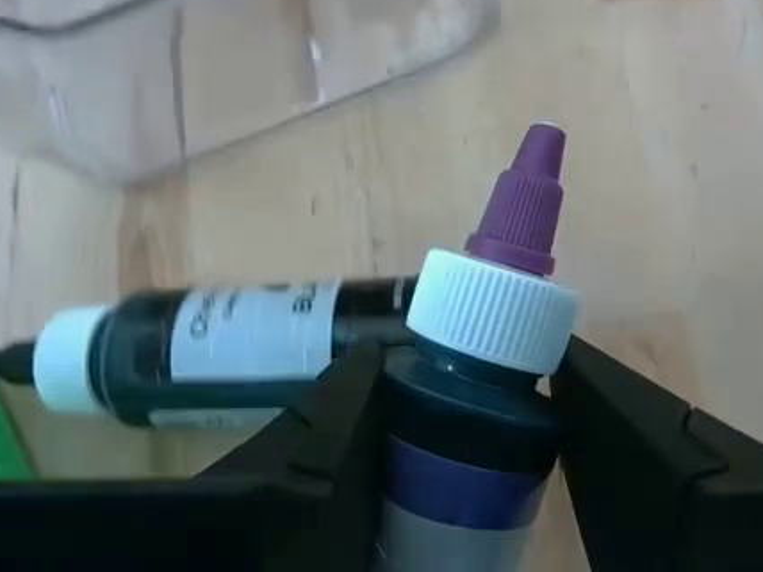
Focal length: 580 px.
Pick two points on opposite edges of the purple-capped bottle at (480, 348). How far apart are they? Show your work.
True size ≈ 2.2 cm
Opposite edges: (416, 340), (561, 359)
Size in pixels = √((561 − 416)² + (359 − 340)²) = 146 px
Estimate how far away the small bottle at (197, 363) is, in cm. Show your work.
True size ≈ 3.0 cm
Opposite edges: (193, 291), (201, 424)
Size in pixels = √((201 − 193)² + (424 − 291)²) = 133 px
Distance from the camera = focal length × true size / size in pixels = 580 × 3.0 / 133 = 13.1 cm
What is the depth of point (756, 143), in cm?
15.5
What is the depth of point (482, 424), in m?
0.08
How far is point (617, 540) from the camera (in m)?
0.08
